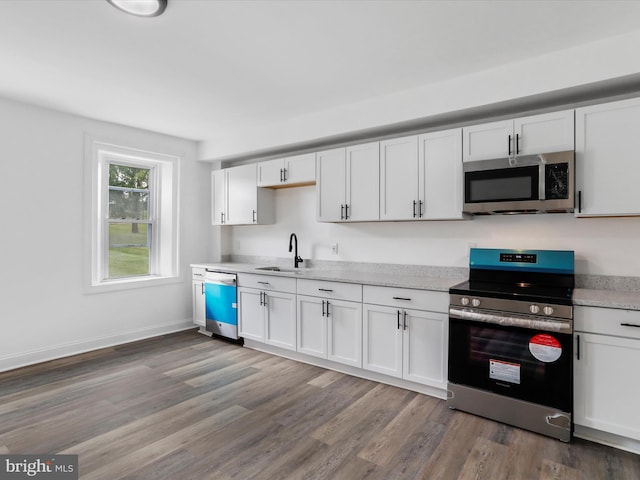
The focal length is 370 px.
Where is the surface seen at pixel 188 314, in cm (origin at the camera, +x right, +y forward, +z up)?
(-181, 509, -102)

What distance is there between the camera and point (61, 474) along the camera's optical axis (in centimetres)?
205

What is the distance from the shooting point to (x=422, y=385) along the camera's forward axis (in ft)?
9.88

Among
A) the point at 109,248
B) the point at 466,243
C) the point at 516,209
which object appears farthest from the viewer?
the point at 109,248

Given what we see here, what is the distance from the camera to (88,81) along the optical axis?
3.11 meters

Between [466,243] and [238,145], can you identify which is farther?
[238,145]

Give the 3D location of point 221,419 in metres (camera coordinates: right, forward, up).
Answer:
(-0.70, 2.62, -1.27)

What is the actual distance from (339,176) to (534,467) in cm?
273

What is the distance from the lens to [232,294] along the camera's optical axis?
169 inches

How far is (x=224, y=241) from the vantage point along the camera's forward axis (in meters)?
5.29

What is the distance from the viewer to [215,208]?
5.03 m

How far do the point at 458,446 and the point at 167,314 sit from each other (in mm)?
3834

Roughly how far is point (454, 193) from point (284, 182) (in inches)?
76.4

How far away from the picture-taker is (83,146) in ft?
13.2

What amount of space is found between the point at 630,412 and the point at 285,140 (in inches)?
145

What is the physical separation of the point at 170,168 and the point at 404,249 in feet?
10.7

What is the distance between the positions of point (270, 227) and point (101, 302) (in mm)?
2135

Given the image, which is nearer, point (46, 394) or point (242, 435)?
point (242, 435)

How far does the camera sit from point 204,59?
108 inches

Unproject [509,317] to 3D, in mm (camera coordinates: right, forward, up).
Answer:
(1270, 2482, -520)

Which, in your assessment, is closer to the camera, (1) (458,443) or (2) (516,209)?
(1) (458,443)

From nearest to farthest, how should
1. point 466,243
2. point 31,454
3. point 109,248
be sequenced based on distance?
point 31,454, point 466,243, point 109,248

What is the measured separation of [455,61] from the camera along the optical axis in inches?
108
